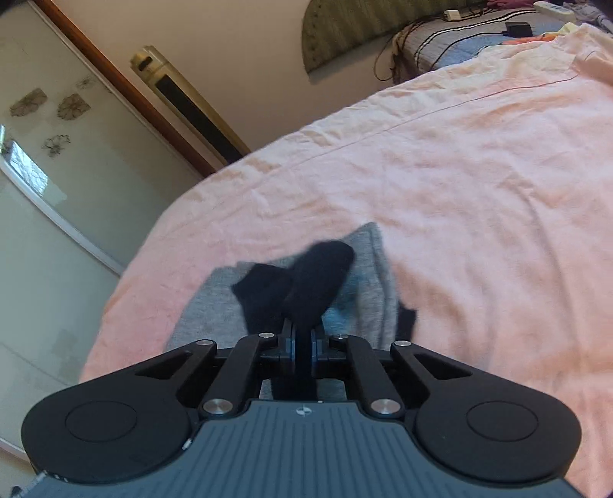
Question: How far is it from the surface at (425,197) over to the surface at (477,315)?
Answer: I'd say 0.119 meters.

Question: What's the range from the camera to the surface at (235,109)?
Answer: 1.166 meters from the camera.

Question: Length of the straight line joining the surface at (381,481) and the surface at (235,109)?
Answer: I get 1.375 meters.

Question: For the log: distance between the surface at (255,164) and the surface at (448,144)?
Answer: That's roughly 0.364 meters.

